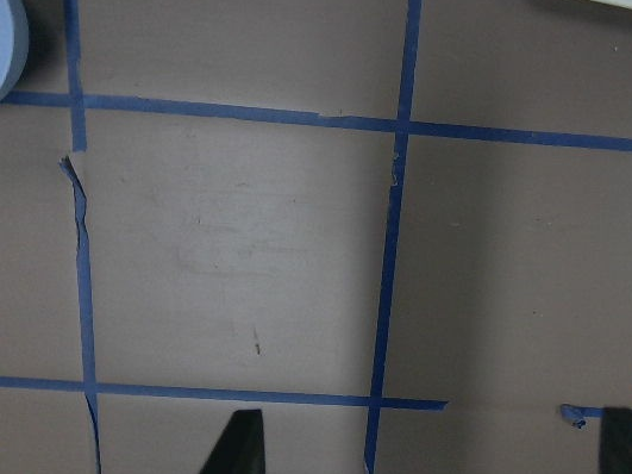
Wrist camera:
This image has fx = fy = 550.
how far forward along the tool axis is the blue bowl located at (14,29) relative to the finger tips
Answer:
Around 0.210 m to go.
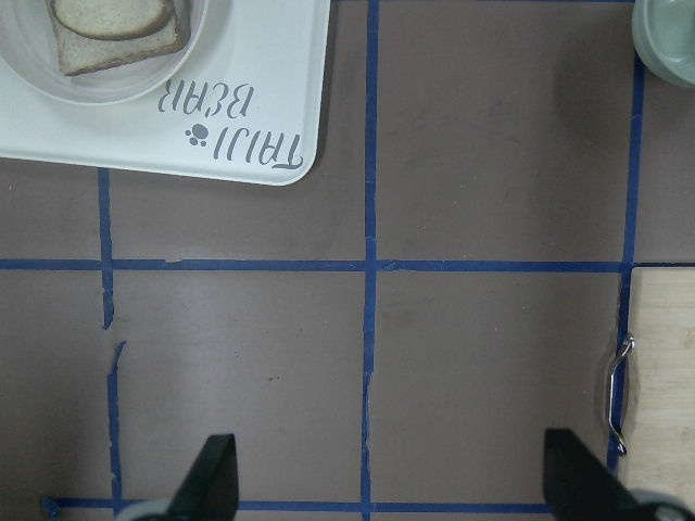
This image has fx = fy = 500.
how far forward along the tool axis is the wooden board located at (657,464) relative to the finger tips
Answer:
Around 0.299 m to go.
